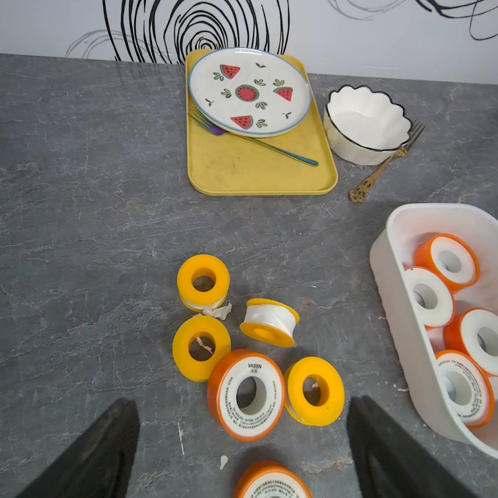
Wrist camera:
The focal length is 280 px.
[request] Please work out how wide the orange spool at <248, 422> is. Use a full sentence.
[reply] The width of the orange spool at <248, 422> is 7.6 cm.
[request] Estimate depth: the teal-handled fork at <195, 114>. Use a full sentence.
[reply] Relative to the camera, the teal-handled fork at <195, 114> sits at a depth of 44.6 cm.
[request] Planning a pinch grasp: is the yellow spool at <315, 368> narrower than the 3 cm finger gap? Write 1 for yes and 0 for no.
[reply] 0
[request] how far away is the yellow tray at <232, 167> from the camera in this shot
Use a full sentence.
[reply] The estimated depth of the yellow tray at <232, 167> from the camera is 41.4 cm.
